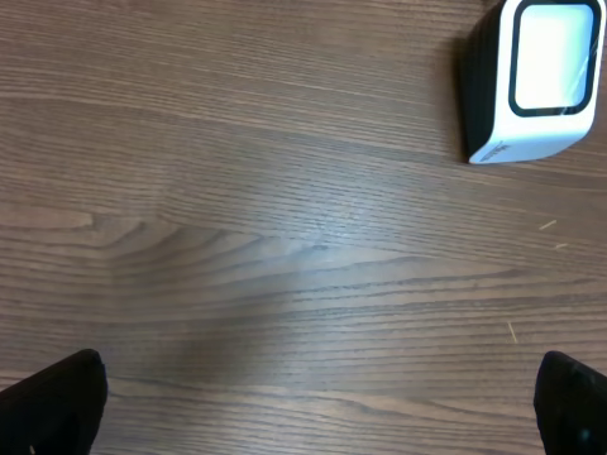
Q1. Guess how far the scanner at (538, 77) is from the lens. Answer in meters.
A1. 0.303 m.

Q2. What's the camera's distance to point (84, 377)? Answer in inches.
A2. 3.4 in.

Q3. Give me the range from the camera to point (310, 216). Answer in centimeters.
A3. 34.8 cm.

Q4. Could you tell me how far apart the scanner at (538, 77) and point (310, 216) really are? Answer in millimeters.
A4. 205 mm.

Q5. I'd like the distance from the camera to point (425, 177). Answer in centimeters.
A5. 36.4 cm.

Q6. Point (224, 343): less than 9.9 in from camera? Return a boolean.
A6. False

